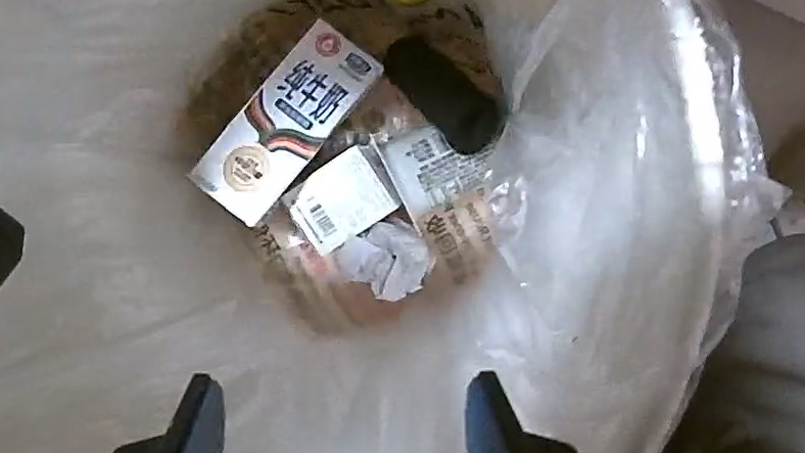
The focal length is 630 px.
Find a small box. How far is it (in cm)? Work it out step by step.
Position in the image: (323, 79)
Opposite edges: (220, 202), (350, 42)
Span in the image = sqrt((350 - 220)**2 + (202 - 42)**2) = 206 px
Physical span ~ 11.5 cm
Distance = focal length * physical span / span in the image = 630 * 11.5 / 206 = 35.2 cm
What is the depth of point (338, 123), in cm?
34.3
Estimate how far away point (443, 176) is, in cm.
33.3
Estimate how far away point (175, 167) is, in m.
0.35
